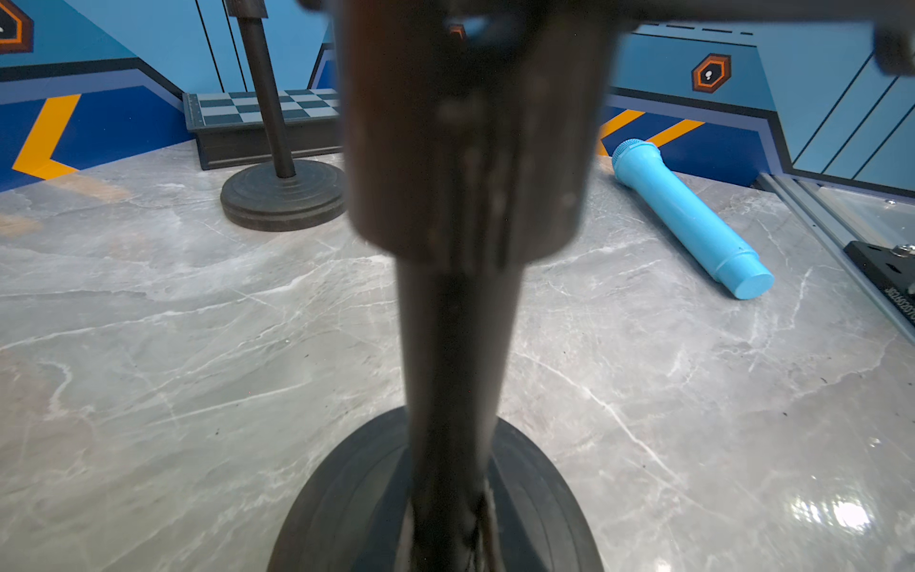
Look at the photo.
For the light blue cylinder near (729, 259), what's the left/right correction for the gripper, in centimeters?
=> 21.7 to the right
How far ahead, along the approach direction, is the light blue cylinder from the gripper fingers, in centimeters? Digits only.
=> 16.4
